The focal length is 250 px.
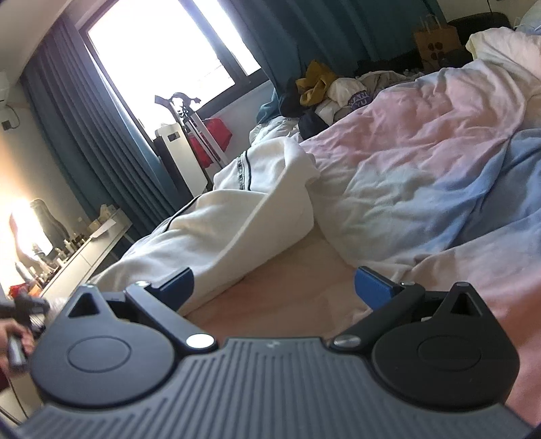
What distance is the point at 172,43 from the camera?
137.5cm

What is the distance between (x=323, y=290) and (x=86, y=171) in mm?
2038

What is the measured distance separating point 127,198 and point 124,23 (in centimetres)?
138.7

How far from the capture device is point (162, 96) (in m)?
1.133

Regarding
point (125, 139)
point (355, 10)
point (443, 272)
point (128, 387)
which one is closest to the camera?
point (128, 387)

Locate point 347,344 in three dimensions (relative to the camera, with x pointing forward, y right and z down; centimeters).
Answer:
(5.5, 1.8, 3.4)

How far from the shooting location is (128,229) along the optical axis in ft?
5.391

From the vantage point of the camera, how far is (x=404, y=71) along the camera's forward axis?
3.791ft

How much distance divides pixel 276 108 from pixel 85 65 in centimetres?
148.0

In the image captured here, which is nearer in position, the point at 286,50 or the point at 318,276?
the point at 318,276

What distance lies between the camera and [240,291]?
0.926 feet

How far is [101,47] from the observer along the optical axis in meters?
1.300

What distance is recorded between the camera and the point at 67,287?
36.20 inches

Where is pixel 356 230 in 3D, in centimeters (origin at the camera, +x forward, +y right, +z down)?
(27.0, 9.0, 2.2)

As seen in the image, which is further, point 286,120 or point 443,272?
point 286,120

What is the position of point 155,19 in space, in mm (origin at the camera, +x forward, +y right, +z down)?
(1269, -877, -1395)

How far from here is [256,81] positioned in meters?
1.471

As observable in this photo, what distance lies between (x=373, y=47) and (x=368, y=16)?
22.1 cm

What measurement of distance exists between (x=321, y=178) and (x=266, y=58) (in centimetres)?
112.0

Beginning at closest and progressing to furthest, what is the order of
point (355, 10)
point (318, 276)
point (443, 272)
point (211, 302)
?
point (443, 272)
point (318, 276)
point (211, 302)
point (355, 10)

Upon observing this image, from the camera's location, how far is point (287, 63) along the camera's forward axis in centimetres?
121.3

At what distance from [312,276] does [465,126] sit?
309 mm

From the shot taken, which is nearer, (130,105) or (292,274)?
(292,274)
